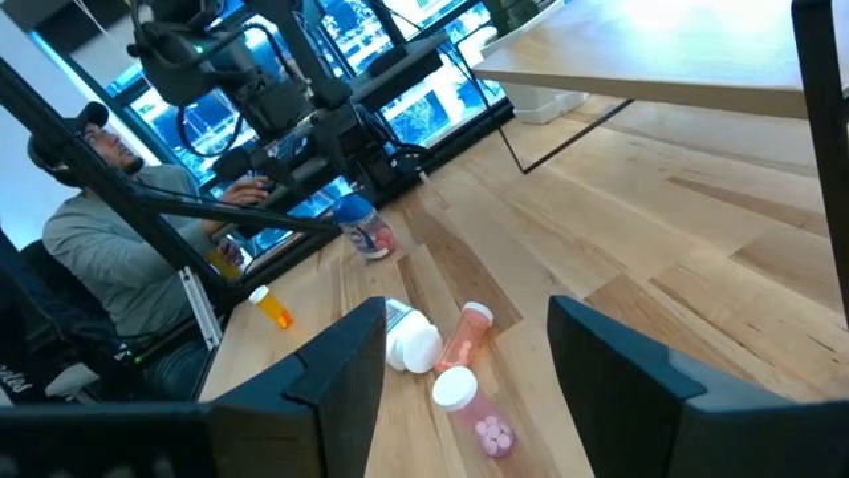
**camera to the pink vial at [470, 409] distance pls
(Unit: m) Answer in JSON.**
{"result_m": 0.247}

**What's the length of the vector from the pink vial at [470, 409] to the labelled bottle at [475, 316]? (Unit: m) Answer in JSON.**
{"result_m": 0.115}

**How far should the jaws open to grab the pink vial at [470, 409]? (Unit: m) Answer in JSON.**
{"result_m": 0.022}

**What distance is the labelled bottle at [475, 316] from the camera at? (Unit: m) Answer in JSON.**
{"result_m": 0.356}

